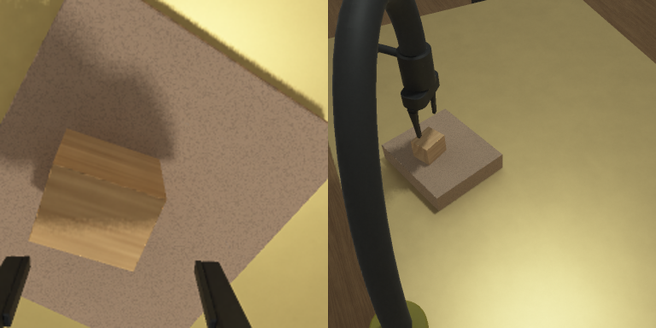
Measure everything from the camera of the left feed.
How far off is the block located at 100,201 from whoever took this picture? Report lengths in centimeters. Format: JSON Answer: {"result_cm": 17}
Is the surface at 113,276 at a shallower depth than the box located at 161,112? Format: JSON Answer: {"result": false}
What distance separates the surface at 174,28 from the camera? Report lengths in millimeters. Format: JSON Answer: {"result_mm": 182}
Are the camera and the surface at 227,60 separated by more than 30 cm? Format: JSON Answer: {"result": false}
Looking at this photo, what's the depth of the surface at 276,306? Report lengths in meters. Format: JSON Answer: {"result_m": 0.32}
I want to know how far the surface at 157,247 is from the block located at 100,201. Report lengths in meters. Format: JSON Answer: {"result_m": 0.08}
